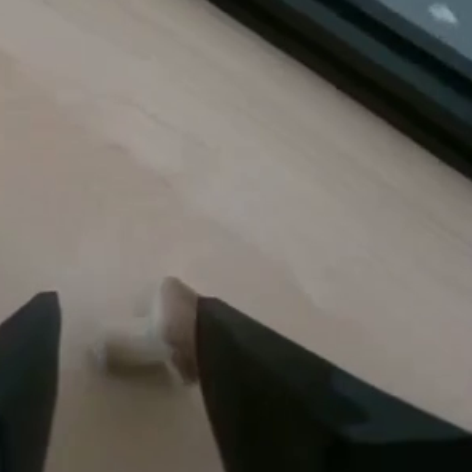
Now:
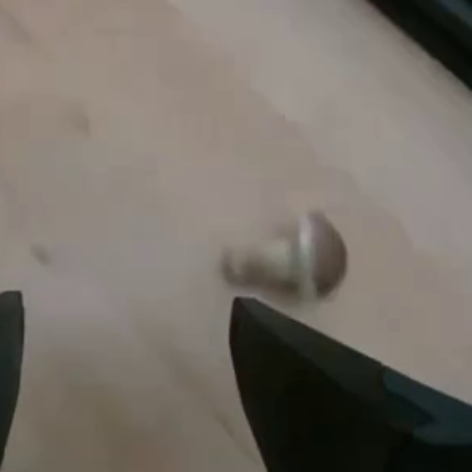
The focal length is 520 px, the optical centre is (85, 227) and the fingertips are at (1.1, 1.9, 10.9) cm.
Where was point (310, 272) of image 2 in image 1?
[170, 354]
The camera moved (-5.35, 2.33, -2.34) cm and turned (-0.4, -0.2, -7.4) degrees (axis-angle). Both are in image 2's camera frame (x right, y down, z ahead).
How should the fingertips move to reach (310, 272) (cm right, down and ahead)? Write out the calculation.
In image 1: (170, 354)
Lens distortion: small
Without the rotation = (170, 354) rotated by (0.4, 0.2, 7.4) degrees = (155, 360)
Disparity in x = 155 - 310 = -155 px
Pixels from centre = 155 - 85 = 70 px
Depth = (focal length * move right - pixels from centre * move ahead) / disparity = (520 * (-5.35) - 70 * (-2.34)) / (-155) = (-2782 - (-163.8)) / (-155) = -2618.2 / (-155) = 16.9 cm
Right of the camera = (x - centre x) * depth / focal length = (310 - 85) * 16.9 / 520 = 7.3 cm
Down from the camera = (y - centre y) * depth / focal length = (272 - 227) * 16.9 / 520 = 1.5 cm
From the fingertips = (right, down, depth) - fingertips = (7.3, 1.5, 16.9) - (1.1, 1.9, 10.9) = (6.2, -0.4, 6.0) cm
Between the fingers? no
